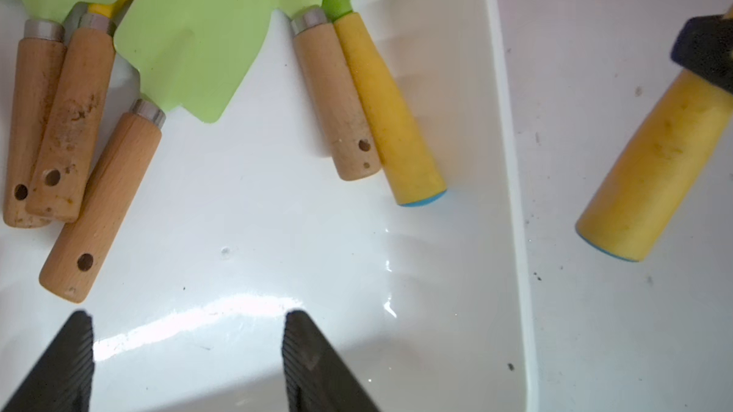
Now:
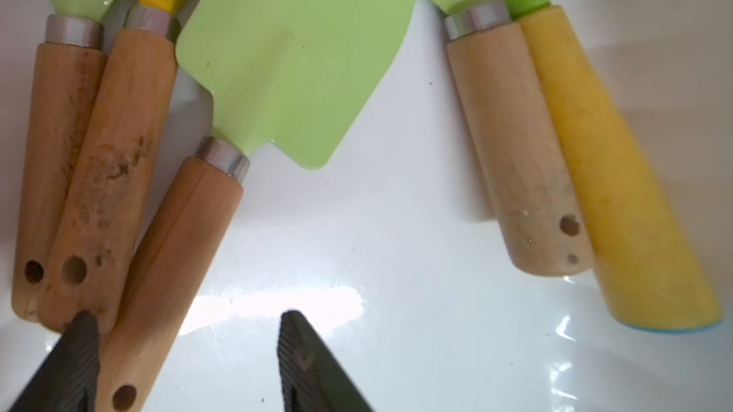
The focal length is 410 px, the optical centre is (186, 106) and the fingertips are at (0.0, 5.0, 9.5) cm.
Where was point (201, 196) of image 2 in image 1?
[133, 136]
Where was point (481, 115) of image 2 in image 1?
[313, 81]
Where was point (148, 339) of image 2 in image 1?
[99, 225]
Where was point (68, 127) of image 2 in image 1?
[42, 92]
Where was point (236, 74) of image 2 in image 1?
[155, 57]
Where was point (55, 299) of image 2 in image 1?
[40, 195]
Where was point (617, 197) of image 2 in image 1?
[390, 126]
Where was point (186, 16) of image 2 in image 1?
[119, 20]
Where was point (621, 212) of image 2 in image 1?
[392, 135]
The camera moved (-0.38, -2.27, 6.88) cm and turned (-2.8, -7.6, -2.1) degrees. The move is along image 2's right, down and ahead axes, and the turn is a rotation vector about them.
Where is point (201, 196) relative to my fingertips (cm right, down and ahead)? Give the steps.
In image 1: (133, 136)
Lens distortion: small
Corrected for the turn = (133, 136) rotated by (2.8, 7.6, 2.1) degrees = (187, 115)
Parallax in y = 115 - 196 = -81 px
Pixels from centre = 115 - 106 = 9 px
Depth = (focal length * move down - pixels from centre * move ahead) / parallax = (410 * (-2.27) - 9 * 6.88) / (-81) = (-930.7 - 61.92) / (-81) = -992.62 / (-81) = 12.3 cm
Right of the camera = (x - centre x) * depth / focal length = (201 - 186) * 12.3 / 410 = 0.5 cm
Down from the camera = (y - centre y) * depth / focal length = (196 - 106) * 12.3 / 410 = 2.7 cm
From the fingertips = (right, down, depth) - fingertips = (0.5, 2.7, 12.3) - (0.0, 5.0, 9.5) = (0.5, -2.3, 2.8) cm
Is that point where the fingertips would close? no
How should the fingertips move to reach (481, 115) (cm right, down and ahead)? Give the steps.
In image 1: (313, 81)
Lens distortion: small
Corrected for the turn = (313, 81) rotated by (2.8, 7.6, 2.1) degrees = (377, 65)
Parallax in x = 377 - 481 = -104 px
Pixels from centre = 377 - 186 = 191 px
Depth = (focal length * move right - pixels from centre * move ahead) / parallax = (410 * (-0.38) - 191 * 6.88) / (-104) = (-155.8 - 1314.08) / (-104) = -1469.88 / (-104) = 14.1 cm
Right of the camera = (x - centre x) * depth / focal length = (481 - 186) * 14.1 / 410 = 10.1 cm
Down from the camera = (y - centre y) * depth / focal length = (115 - 106) * 14.1 / 410 = 0.3 cm
From the fingertips = (right, down, depth) - fingertips = (10.1, 0.3, 14.1) - (0.0, 5.0, 9.5) = (10.1, -4.7, 4.6) cm
Is that point where the fingertips would close? no
